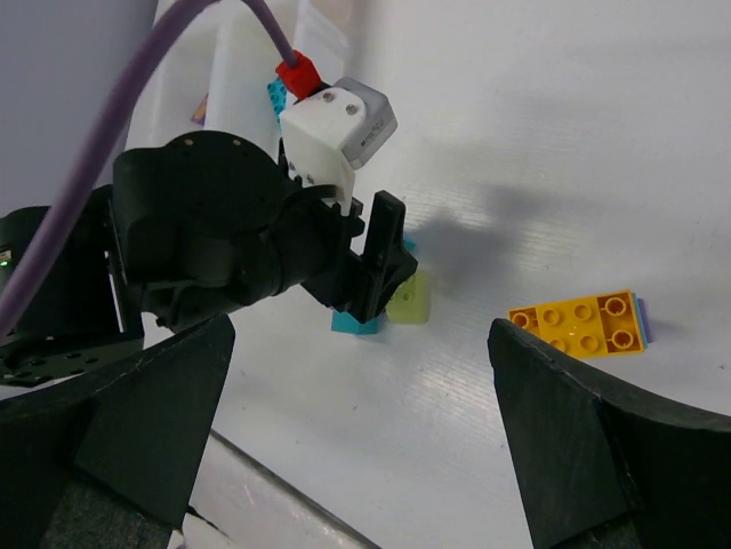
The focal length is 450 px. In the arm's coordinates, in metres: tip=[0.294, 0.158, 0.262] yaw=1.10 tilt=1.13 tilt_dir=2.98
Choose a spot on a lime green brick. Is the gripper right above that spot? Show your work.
Lime green brick: pixel (407, 308)
Spot straight below the gripper: (543, 338)
Error right in the image ~ -0.109 m
Error up in the image ~ 0.027 m
Image right, in the arm's axes = (cos(yaw), sin(yaw)) = (cos(1.10), sin(1.10)) = (0.454, 0.891)
Image up, in the arm's axes = (-sin(yaw), cos(yaw)) = (-0.891, 0.454)
Move = error right * image right + error up * image up = -0.109 * (0.454, 0.891) + 0.027 * (-0.891, 0.454) = (-0.074, -0.085) m
Goal = tip + move = (0.294, 0.158) + (-0.074, -0.085) = (0.220, 0.073) m
Length of the move = sqrt((-0.074)**2 + (-0.085)**2) = 0.113 m
Lined up (within 0.02 m)? 0.113 >= 0.02, so no
